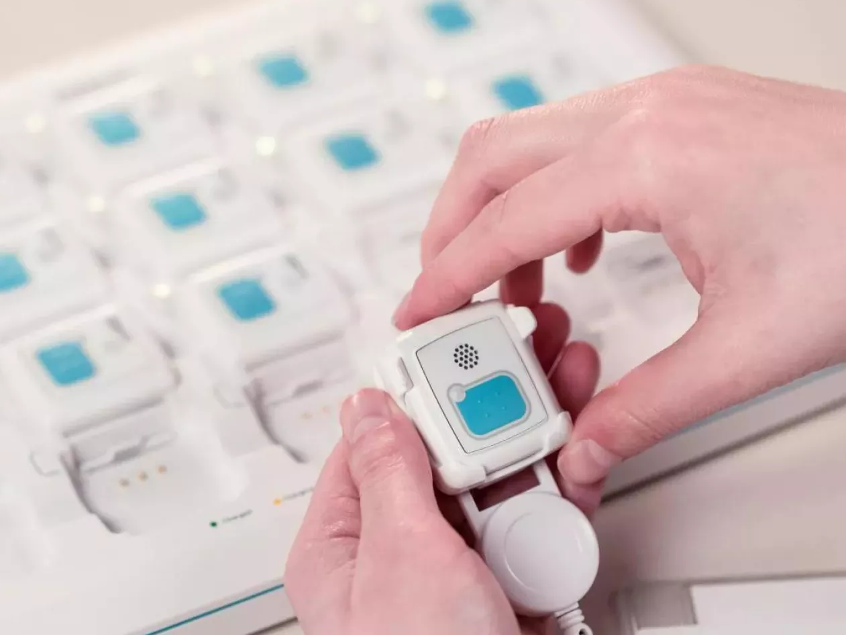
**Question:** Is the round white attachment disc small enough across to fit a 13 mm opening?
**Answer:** no

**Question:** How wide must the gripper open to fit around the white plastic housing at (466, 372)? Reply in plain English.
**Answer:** The white plastic housing at (466, 372): about 35 mm.

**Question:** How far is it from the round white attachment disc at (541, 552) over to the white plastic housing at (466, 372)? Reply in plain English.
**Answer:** Around 49 mm, point to point.

